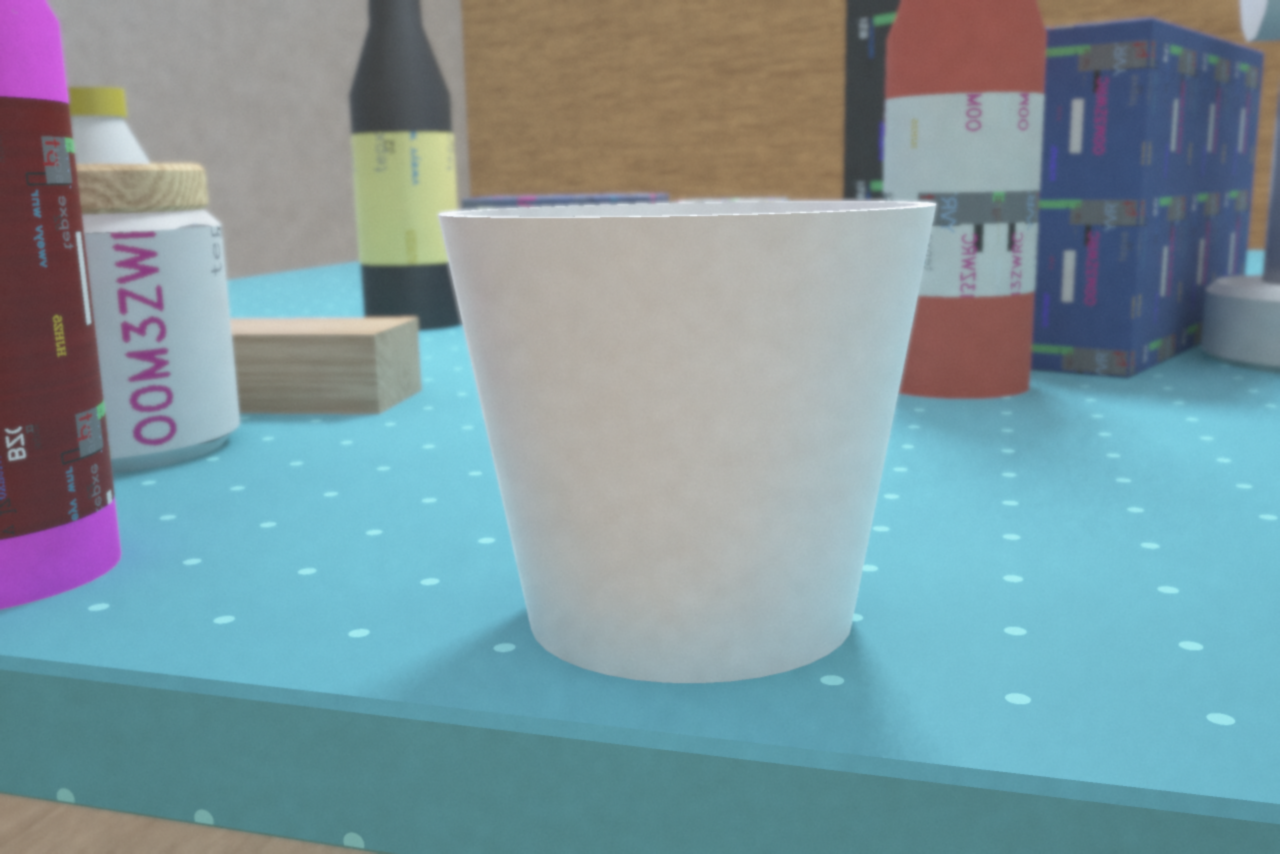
[request] Give the 3D distance separating the cup seen at column 689, row 418 and the spot at pixel column 589, row 62. A rough figure will do.
[reply] Around 4.22 metres
[request] Give the 3D distance separating the spot at pixel column 609, row 362 and the box seen at column 1139, row 190. A rough figure will do.
[reply] Around 0.37 metres
[request] Give the 3D distance separating the spot at pixel column 747, row 676 and the spot at pixel column 722, row 826. A rough figure will do.
[reply] Around 0.03 metres
